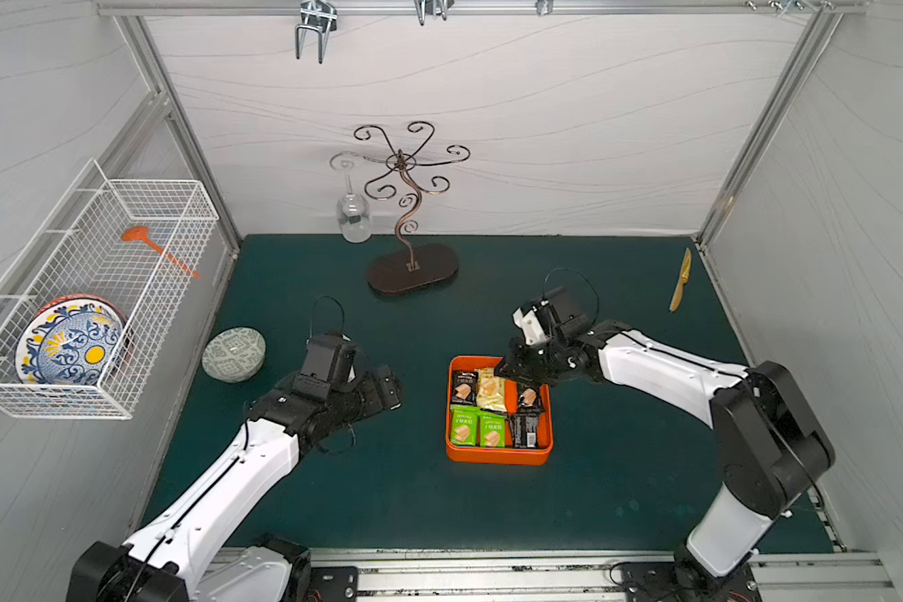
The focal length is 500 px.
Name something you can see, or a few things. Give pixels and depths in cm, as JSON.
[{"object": "black chocolate bar packet", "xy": [525, 420], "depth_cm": 90.0}, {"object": "white wire basket", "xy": [83, 319], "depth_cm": 63.3}, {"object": "orange plastic spoon", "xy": [133, 233], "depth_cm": 79.1}, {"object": "blue yellow painted plate", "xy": [72, 339], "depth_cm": 63.3}, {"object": "green patterned ceramic bowl", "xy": [230, 355], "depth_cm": 100.1}, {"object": "metal single hook", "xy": [545, 1], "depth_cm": 79.5}]
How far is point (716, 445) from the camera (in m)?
0.505
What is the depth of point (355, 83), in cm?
95.6
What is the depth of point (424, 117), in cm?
102.6
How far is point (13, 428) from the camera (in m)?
0.634
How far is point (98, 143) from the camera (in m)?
0.810
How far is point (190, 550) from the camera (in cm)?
42.8
